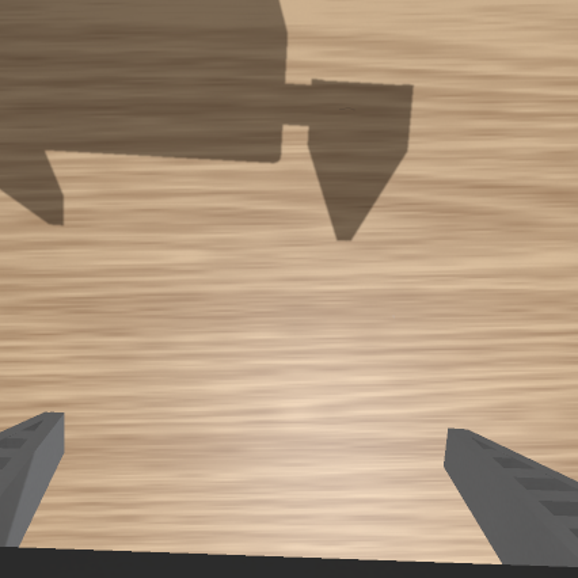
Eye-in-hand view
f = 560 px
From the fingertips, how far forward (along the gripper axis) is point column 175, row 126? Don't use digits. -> seven centimetres
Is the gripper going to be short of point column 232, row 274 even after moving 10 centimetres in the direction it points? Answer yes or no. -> no
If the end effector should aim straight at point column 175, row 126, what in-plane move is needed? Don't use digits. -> left by two centimetres, up by seven centimetres
